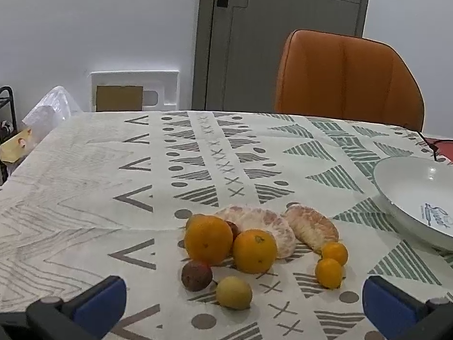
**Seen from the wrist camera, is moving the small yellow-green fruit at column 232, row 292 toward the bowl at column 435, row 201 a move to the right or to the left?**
right

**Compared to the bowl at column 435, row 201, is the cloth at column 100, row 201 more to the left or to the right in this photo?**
left

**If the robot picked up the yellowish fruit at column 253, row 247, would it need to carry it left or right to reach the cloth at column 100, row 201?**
left

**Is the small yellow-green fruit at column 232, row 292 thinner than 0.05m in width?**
yes

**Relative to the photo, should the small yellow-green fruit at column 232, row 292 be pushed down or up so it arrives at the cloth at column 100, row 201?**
up

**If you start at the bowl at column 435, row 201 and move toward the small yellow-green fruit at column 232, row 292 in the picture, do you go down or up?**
down

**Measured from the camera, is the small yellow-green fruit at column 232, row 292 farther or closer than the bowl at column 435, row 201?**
closer

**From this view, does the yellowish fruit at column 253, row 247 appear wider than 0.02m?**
yes

